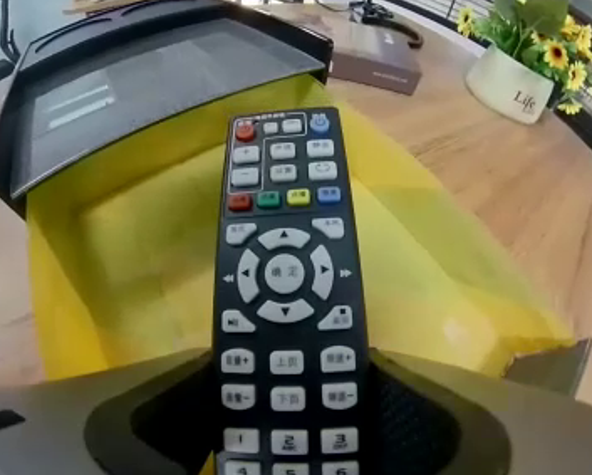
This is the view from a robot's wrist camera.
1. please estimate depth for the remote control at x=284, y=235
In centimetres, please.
about 9 centimetres
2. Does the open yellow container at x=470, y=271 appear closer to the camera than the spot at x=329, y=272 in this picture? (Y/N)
N
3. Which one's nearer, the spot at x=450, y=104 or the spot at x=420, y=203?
the spot at x=420, y=203
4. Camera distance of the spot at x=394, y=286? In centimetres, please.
about 14 centimetres
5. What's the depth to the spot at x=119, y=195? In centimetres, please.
about 14 centimetres
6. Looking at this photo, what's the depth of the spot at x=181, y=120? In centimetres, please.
about 13 centimetres
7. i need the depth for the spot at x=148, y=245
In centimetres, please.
about 13 centimetres
